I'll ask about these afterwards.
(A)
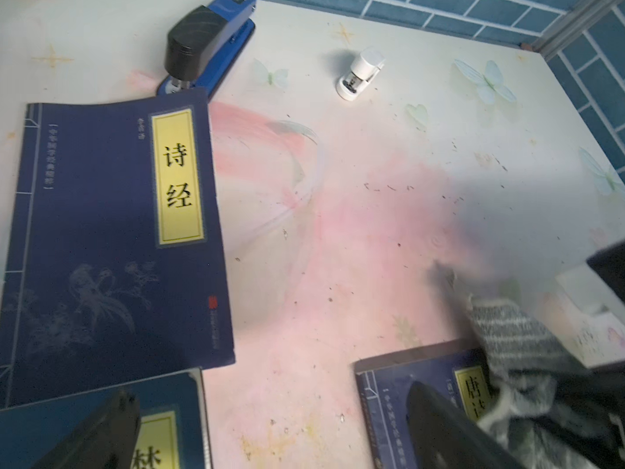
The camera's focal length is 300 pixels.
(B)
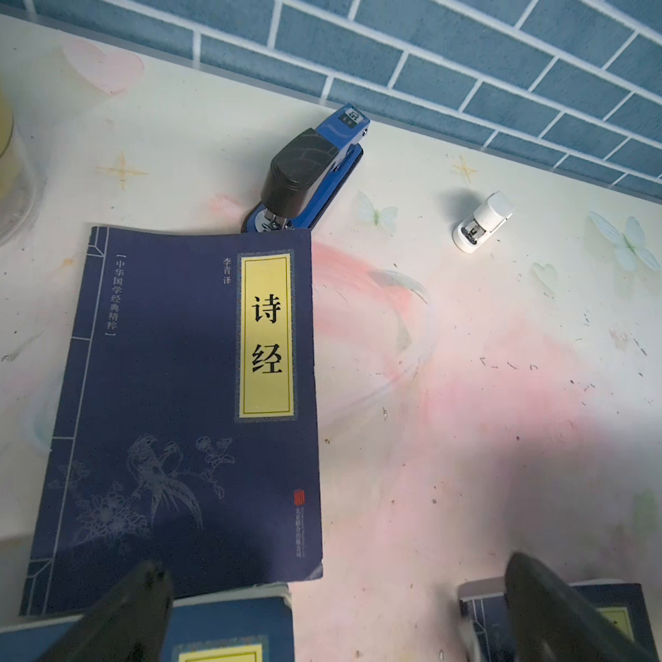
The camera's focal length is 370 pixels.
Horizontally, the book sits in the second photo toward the left.
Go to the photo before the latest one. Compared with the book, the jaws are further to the right in the image.
